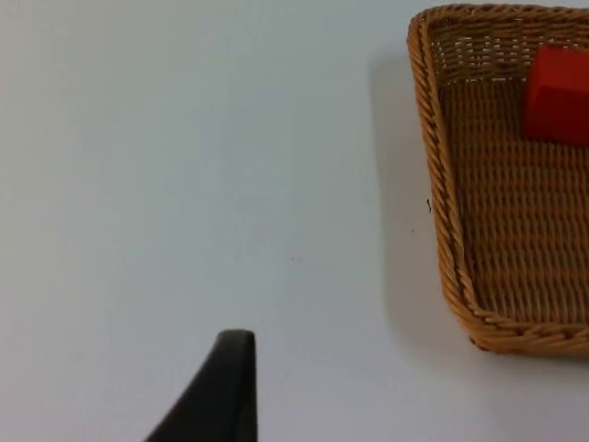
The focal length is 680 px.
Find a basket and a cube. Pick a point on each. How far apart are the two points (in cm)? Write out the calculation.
Basket: at (435, 166), depth ≈ 43.5 cm
Cube: at (568, 94), depth ≈ 47.3 cm
Offset across the image ≈ 11.2 cm
Depth offset = 47.3 - 43.5 = 3.8 cm
Distance = √(offset across the image² + depth offset²) = √(11.2² + 3.8²) = 11.8 cm
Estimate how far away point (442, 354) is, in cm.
42.0
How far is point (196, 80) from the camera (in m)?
0.588
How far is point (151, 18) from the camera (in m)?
0.645
